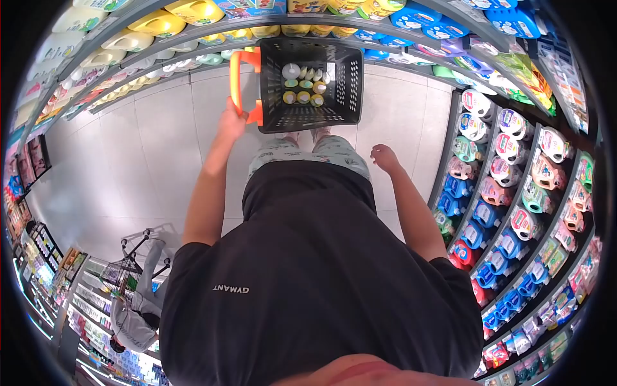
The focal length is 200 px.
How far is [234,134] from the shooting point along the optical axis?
433 mm

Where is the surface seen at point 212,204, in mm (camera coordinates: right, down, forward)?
(-200, 27, 389)

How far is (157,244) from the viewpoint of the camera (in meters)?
1.72

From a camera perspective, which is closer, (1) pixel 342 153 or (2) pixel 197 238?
(2) pixel 197 238

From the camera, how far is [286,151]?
63.3 cm

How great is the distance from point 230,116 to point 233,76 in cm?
11.8

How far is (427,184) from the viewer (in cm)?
171.0

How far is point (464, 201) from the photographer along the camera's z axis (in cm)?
144.6

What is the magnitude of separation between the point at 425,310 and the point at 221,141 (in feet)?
1.59

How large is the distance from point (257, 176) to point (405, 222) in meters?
0.42

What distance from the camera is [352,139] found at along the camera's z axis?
4.708 ft

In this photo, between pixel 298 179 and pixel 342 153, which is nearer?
pixel 298 179

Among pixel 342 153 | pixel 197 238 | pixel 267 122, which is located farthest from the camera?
pixel 267 122

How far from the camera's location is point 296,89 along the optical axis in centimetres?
112.7

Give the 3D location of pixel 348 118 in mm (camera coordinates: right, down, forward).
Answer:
(208, -354, 909)

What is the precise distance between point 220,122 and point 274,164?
0.653 ft

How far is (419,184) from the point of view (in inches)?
66.51

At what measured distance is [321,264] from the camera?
225 mm

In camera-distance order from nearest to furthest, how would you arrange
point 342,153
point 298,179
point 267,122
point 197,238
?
point 197,238 < point 298,179 < point 342,153 < point 267,122

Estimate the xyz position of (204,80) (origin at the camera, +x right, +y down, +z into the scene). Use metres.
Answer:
(-0.738, -0.803, 1.128)

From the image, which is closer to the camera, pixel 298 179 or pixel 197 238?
pixel 197 238

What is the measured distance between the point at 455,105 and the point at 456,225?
1.16 metres

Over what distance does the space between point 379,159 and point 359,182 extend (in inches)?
4.66
